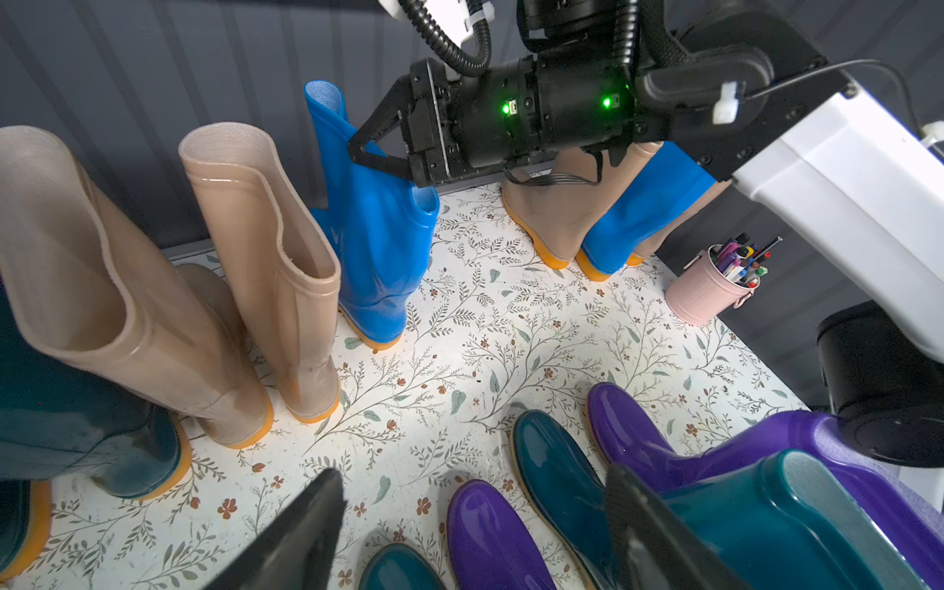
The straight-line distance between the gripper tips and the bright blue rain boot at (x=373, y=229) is 9.7 inches.
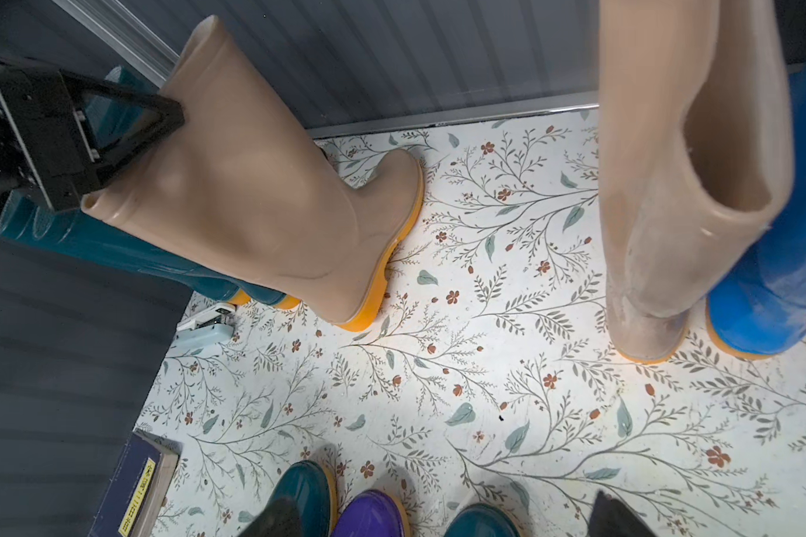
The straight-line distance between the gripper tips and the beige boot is 12.5 inches.
